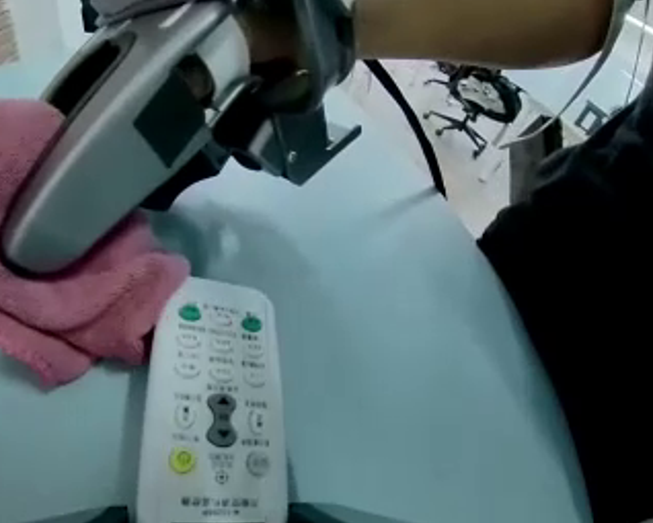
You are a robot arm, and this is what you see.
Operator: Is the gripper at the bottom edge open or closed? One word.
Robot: Open
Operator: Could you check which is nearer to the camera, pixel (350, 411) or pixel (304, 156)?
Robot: pixel (350, 411)
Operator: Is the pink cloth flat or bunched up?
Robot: Bunched up
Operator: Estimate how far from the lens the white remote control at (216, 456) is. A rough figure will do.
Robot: about 8 centimetres
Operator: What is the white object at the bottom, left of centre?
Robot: It is a white remote control with several buttons.
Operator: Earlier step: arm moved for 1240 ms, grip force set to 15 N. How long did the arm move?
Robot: 1240 ms
